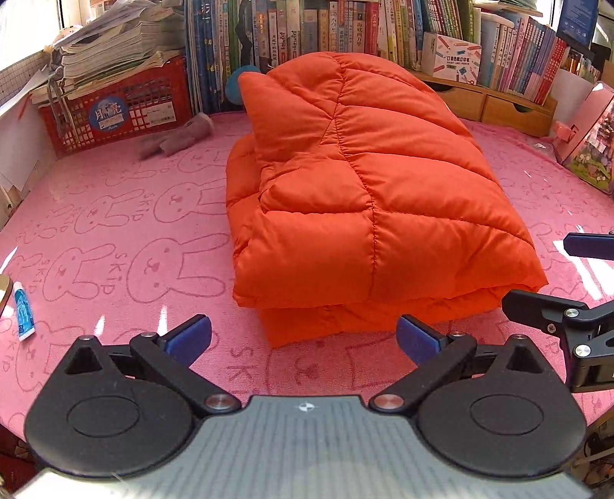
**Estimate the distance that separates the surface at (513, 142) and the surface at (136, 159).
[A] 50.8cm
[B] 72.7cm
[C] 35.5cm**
[B] 72.7cm

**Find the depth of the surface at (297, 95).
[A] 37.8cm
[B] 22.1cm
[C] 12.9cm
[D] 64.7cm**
[B] 22.1cm

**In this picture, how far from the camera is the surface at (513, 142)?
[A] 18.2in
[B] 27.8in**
[A] 18.2in

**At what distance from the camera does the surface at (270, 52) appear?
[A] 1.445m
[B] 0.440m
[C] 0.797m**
[B] 0.440m

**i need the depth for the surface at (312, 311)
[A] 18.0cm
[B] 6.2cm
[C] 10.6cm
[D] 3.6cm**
[A] 18.0cm

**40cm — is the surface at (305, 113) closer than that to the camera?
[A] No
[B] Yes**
[B] Yes

